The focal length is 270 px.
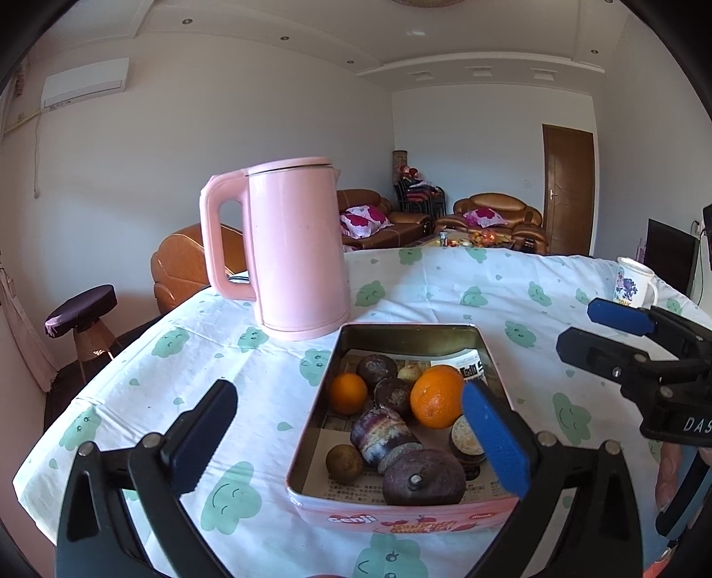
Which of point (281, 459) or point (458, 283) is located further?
point (458, 283)

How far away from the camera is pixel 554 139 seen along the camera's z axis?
262.1 cm

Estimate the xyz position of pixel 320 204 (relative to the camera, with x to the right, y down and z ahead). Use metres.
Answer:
(-0.034, -0.121, 0.312)

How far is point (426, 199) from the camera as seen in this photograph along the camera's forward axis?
3732 mm

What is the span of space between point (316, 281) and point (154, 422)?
10.03 inches

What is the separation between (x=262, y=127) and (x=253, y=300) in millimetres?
2760

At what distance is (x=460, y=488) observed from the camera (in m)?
0.117

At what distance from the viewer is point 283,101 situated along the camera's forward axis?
235.2cm

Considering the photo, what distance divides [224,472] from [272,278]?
0.230 m

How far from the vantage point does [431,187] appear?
149.83 inches

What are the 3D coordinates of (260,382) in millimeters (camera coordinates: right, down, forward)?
(-95, 85, 278)

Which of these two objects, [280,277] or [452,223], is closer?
[280,277]

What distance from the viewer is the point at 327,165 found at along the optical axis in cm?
30.6

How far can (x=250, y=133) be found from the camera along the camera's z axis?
2.199m

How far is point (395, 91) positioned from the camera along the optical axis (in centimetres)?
368.4

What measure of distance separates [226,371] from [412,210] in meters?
4.126

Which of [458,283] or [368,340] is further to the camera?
[458,283]

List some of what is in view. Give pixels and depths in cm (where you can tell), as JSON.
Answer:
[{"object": "white printed mug", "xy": [634, 285]}, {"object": "pink rectangular tin", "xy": [401, 518], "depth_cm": 11.3}, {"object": "small brown fruit", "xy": [344, 463], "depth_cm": 16.7}, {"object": "tall pink kettle", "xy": [294, 249], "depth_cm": 31.8}]
